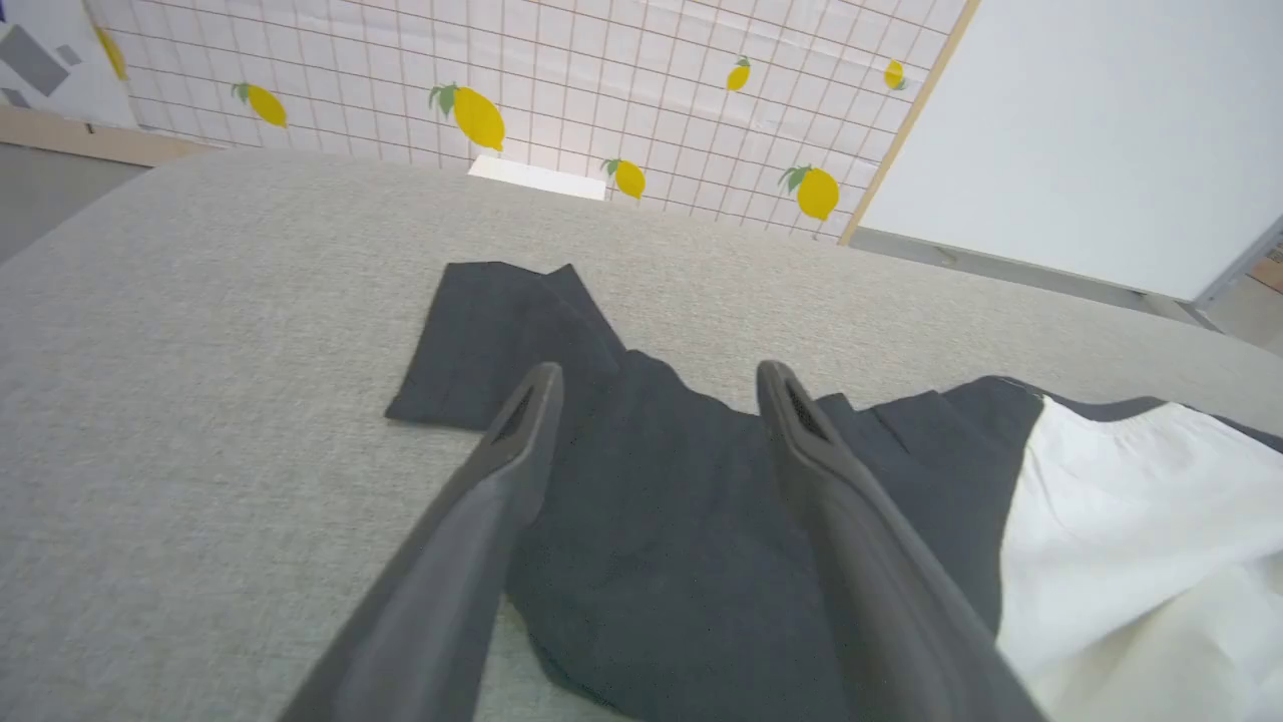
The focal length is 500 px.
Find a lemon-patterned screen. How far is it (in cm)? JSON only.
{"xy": [501, 90], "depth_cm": 77.7}
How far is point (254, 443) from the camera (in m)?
0.177
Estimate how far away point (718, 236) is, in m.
0.369
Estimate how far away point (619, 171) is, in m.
0.868
